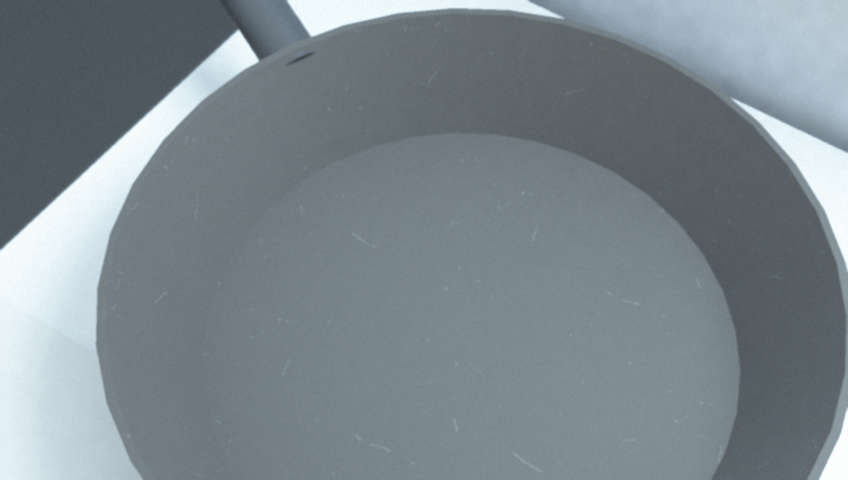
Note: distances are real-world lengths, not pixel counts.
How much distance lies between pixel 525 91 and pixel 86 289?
18.0cm

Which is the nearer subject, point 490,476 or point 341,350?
point 490,476

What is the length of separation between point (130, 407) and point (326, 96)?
147 millimetres

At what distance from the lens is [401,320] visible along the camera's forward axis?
0.42 meters

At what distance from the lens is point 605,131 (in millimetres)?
457

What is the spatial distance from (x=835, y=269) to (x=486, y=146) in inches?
5.60

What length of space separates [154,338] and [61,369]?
0.147 feet

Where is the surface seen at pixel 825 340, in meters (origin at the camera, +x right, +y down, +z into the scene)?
(0.127, 0.032, 0.381)

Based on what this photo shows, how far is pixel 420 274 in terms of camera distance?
17.08 inches

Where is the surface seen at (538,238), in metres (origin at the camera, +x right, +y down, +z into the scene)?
(0.042, -0.001, 0.443)

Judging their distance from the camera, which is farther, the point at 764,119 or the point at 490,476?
the point at 764,119

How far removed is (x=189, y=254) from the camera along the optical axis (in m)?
0.42

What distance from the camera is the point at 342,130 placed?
46.0 centimetres

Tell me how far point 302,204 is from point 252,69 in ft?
0.18

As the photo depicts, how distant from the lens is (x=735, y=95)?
496 mm

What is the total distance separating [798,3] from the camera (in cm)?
44.4

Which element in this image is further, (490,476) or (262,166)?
(262,166)

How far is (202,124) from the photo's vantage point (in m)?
0.42

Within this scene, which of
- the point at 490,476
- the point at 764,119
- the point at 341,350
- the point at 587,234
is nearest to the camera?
the point at 490,476

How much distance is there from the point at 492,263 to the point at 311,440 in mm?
94

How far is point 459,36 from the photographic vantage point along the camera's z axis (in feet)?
1.49

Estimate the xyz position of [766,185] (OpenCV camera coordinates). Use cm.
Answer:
(11.9, -1.9, 41.8)

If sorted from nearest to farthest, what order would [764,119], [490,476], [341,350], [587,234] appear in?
1. [490,476]
2. [341,350]
3. [587,234]
4. [764,119]
